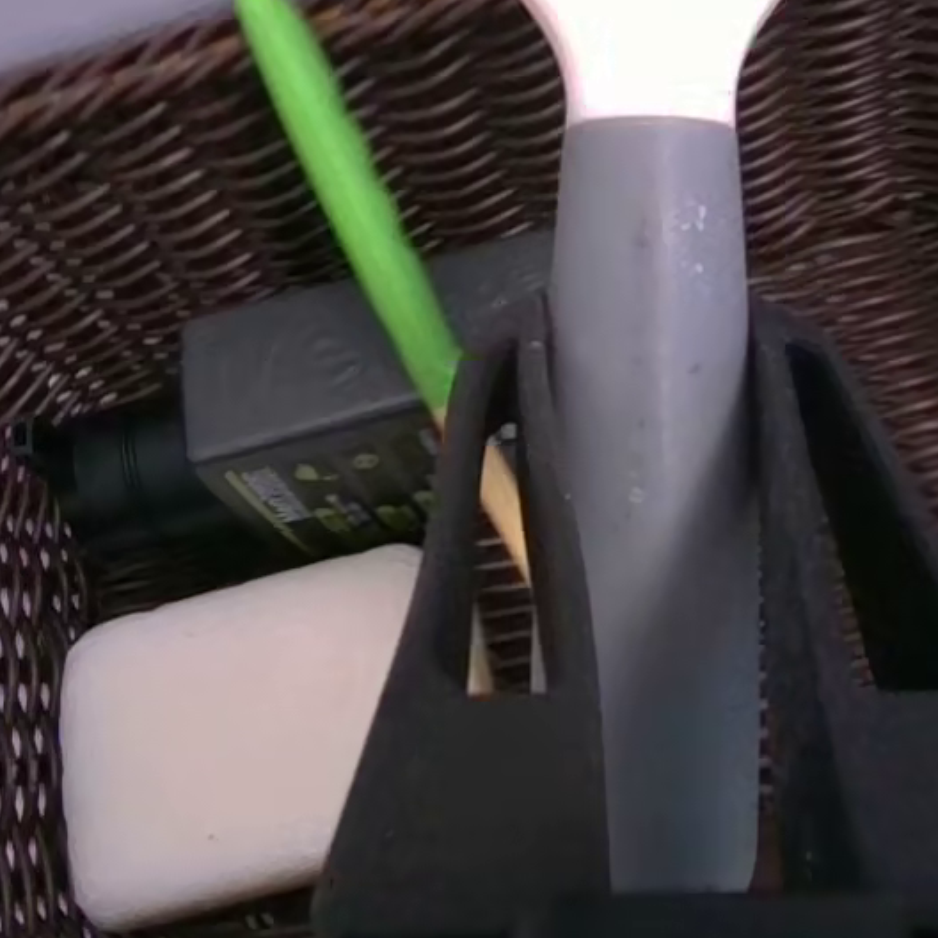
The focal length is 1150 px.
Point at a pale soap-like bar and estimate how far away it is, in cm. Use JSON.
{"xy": [222, 731], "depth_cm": 24.4}
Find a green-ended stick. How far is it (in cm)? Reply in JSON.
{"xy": [347, 180], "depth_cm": 20.0}
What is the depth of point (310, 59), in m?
0.207
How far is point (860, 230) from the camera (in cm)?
28.8
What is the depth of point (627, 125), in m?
0.118
